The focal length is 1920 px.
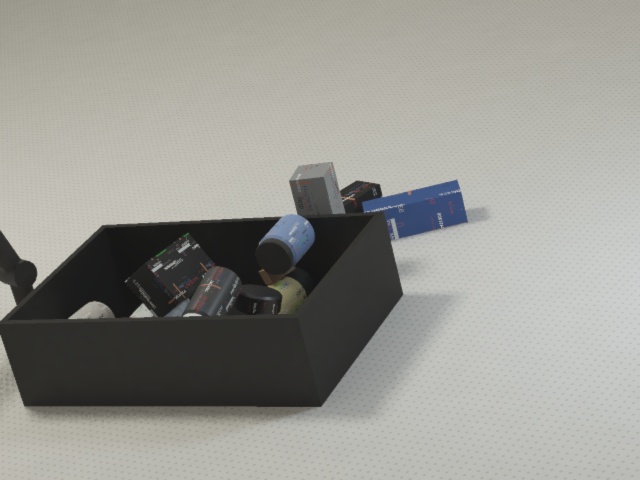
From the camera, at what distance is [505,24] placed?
15.890 ft

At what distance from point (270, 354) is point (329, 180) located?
500 millimetres

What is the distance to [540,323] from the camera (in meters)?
3.309

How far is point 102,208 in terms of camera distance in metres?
4.311

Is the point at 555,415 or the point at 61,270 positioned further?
the point at 61,270

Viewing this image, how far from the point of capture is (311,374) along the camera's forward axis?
3.193m

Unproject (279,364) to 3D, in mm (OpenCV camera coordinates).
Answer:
(-68, 208, 3210)

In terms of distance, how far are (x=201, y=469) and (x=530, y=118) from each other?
56.02 inches

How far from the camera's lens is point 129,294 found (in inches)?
148.60

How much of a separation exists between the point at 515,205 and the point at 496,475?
3.298 feet

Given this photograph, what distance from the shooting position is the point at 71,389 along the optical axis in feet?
11.209

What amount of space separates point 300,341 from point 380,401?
167 mm

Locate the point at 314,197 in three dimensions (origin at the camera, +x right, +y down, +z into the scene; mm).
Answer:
(-10, -79, 3587)

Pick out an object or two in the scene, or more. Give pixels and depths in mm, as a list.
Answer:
- box [421, 209]: 3755 mm
- can [258, 300]: 3367 mm

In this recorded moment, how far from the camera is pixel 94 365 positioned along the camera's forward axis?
132.67 inches

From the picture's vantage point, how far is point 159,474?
3133 millimetres

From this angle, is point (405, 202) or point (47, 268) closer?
point (405, 202)

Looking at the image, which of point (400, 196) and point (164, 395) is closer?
point (164, 395)
